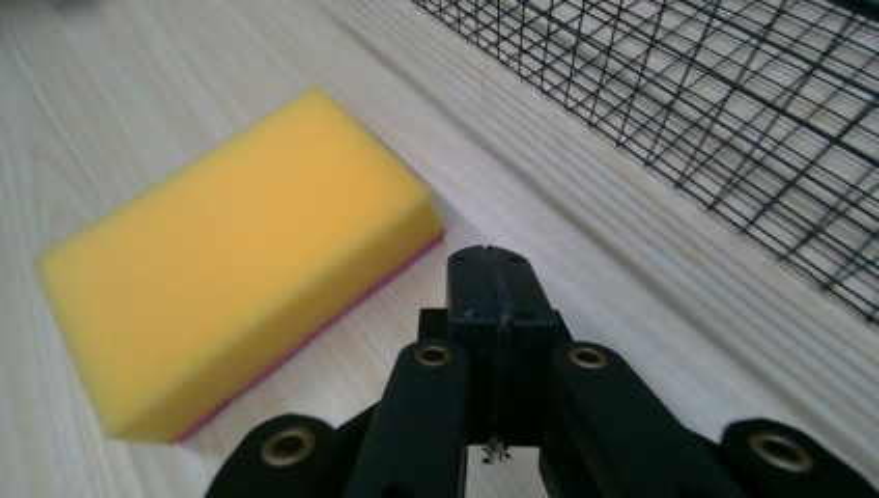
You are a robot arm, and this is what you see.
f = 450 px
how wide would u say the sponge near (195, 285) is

The width of the sponge near (195, 285) is 7.1 cm.

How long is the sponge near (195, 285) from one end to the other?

The physical length of the sponge near (195, 285) comes to roughly 10.8 cm.

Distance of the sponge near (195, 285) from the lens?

The distance from the camera to the sponge near (195, 285) comes out to 13.0 cm.

